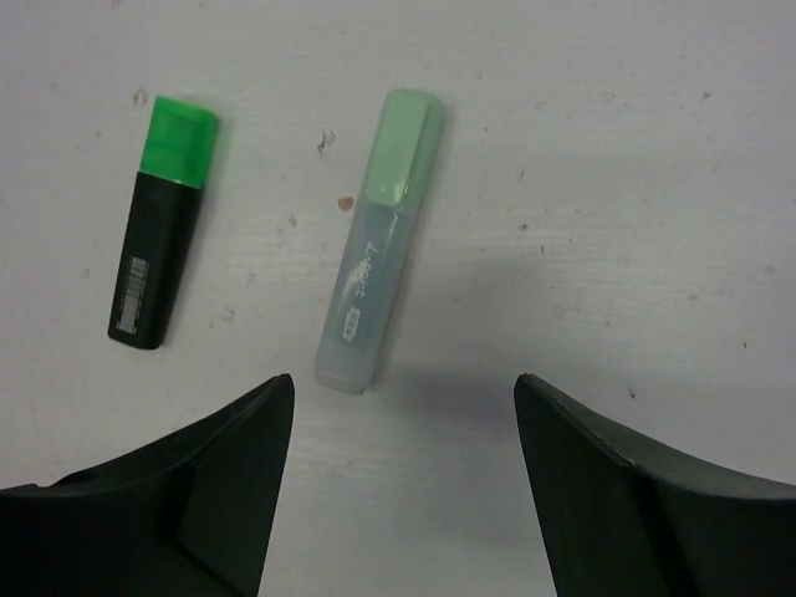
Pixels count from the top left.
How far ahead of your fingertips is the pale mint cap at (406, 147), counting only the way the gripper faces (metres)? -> 0.080 metres
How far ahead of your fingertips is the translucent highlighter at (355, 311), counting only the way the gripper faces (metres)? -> 0.036 metres
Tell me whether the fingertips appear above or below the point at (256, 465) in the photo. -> above
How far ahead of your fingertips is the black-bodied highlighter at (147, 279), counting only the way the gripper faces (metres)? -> 0.056 metres
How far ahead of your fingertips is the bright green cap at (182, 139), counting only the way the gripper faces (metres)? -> 0.095 metres
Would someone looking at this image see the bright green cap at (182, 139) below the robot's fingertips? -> no
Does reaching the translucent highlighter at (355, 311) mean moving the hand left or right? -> left
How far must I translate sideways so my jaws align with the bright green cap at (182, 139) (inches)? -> left by 3.5 inches
